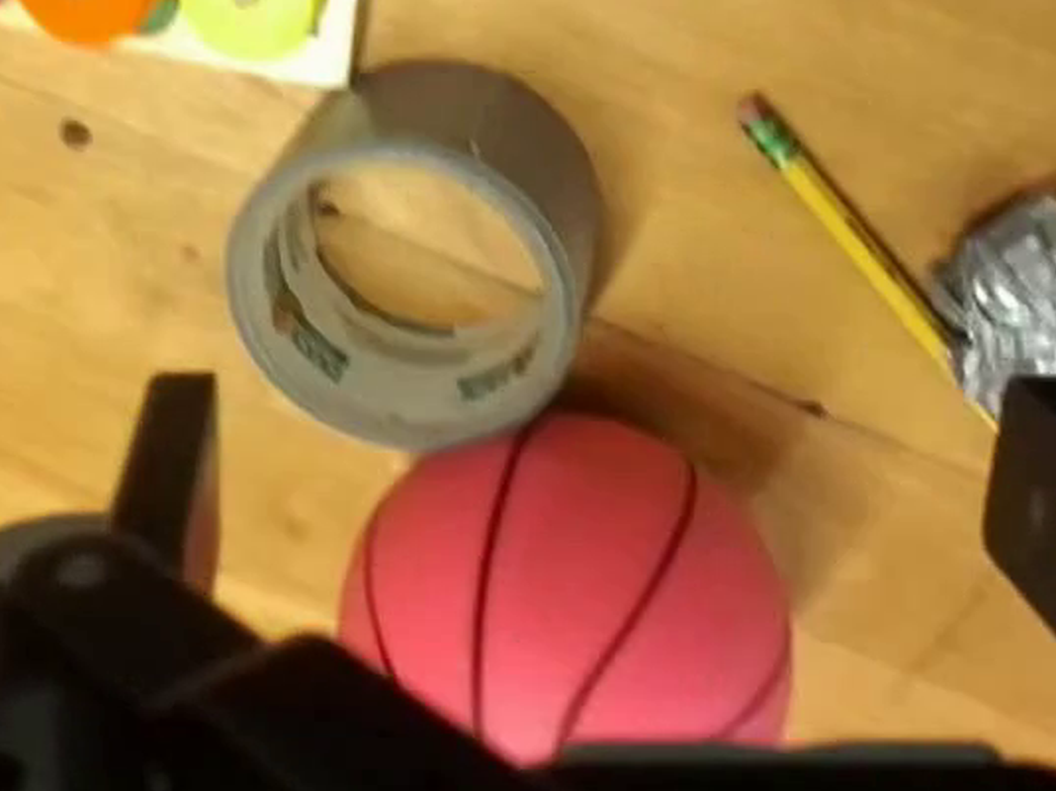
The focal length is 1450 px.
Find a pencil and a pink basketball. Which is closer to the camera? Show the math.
Pencil: at (756, 119), depth ≈ 35.2 cm
Pink basketball: at (562, 598), depth ≈ 31.4 cm
Comparison: 31.4 < 35.2
Answer: pink basketball
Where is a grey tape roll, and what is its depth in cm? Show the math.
Location: (414, 386)
Endpoints: (356, 436), (474, 67)
Apparent size = √((474 − 356)² + (436 − 67)²) = 387 px
True size ≈ 9.7 cm
Distance = focal length × true size ÷ apparent size = 1450 × 9.7 ÷ 387 = 36.3 cm
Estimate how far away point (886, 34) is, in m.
0.339
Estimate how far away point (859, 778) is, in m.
0.095
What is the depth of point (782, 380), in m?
0.394
